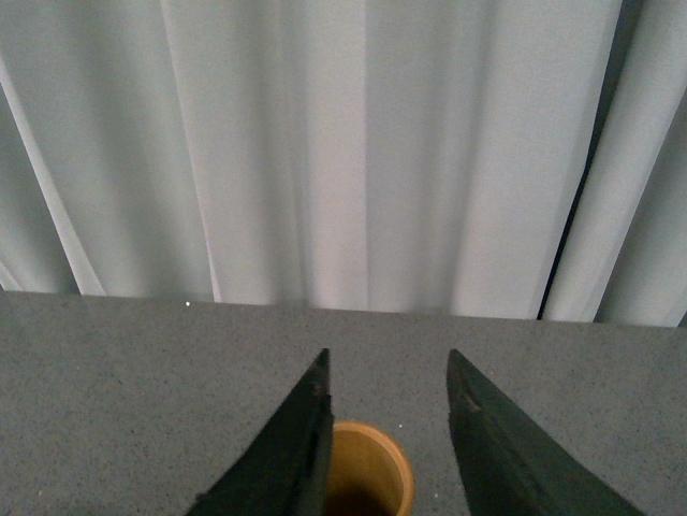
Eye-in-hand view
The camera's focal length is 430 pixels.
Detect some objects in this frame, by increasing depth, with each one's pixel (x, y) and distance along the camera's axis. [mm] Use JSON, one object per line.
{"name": "orange cup", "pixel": [369, 474], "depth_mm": 292}
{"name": "white curtain", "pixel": [379, 155], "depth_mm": 458}

